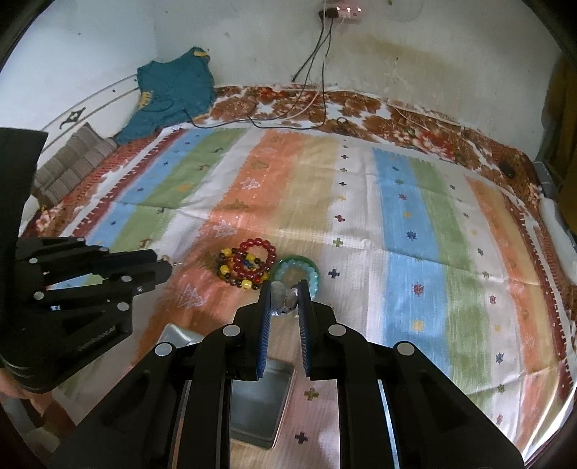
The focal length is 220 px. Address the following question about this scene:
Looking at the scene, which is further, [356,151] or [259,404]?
[356,151]

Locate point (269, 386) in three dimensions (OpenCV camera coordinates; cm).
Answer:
(-2.2, 17.5, 21.4)

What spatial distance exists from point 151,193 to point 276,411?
48.7cm

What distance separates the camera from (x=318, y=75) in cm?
77.6

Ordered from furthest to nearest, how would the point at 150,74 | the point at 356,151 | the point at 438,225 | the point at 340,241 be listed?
1. the point at 150,74
2. the point at 356,151
3. the point at 438,225
4. the point at 340,241

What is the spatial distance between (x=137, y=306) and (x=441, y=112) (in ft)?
3.919

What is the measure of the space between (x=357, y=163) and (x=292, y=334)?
1.431ft

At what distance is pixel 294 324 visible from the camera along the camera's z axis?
27.3 centimetres

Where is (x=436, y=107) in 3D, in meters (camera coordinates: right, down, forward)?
(0.651, -0.562, 0.690)

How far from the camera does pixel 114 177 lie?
499mm

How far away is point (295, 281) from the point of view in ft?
1.027

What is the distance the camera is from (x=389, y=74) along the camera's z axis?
670 millimetres

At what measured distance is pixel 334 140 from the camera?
0.598m

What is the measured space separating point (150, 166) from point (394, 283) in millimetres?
648

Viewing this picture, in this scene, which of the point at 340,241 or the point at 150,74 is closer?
the point at 340,241

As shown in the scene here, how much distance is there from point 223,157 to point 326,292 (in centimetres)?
42.0

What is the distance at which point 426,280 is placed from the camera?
1.007 feet

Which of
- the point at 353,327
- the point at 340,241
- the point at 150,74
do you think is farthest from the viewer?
the point at 150,74

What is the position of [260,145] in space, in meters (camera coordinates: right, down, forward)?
(-0.073, -0.241, 0.560)

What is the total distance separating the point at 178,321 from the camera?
0.852 ft

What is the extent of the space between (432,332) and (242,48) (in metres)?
1.191

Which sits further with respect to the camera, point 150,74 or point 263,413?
point 150,74

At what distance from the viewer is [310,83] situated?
2.663ft
